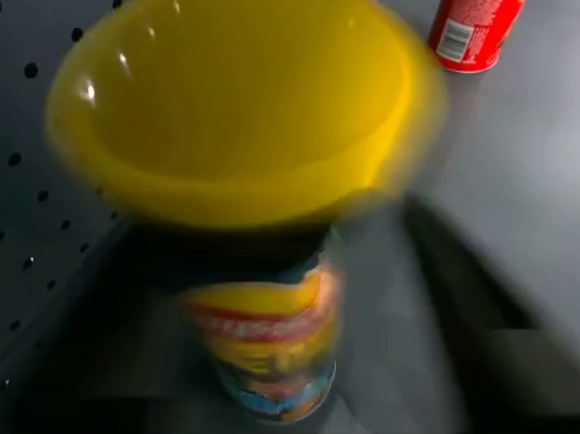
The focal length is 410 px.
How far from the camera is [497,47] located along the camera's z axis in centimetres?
37.7

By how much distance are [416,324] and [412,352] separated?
17 millimetres

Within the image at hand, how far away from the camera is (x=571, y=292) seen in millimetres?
265

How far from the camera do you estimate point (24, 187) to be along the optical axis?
17.2cm

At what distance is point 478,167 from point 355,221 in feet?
0.355

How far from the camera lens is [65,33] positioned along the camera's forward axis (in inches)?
6.23

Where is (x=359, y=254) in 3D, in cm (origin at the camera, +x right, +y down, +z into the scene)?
(4.7, 2.5, 28.5)

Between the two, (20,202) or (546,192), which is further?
(546,192)

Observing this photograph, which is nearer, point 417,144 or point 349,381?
point 349,381

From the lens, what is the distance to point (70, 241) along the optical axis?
0.693ft

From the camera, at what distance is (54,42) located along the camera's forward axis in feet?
0.512

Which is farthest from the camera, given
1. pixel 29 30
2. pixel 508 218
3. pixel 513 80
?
pixel 513 80

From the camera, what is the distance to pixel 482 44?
36.7 cm

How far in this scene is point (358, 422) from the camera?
0.737 ft

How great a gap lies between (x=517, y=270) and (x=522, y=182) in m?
0.077

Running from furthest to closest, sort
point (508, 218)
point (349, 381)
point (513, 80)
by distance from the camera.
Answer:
1. point (513, 80)
2. point (508, 218)
3. point (349, 381)

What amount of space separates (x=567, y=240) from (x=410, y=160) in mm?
116

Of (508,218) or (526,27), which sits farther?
(526,27)

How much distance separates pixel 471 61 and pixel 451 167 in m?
0.118

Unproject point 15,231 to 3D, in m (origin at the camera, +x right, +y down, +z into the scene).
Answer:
(-0.124, 0.007, 0.177)

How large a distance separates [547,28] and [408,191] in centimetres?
26.8

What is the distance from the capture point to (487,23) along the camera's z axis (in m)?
0.351

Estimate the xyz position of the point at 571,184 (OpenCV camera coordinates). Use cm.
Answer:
(20.2, -2.3, 31.5)
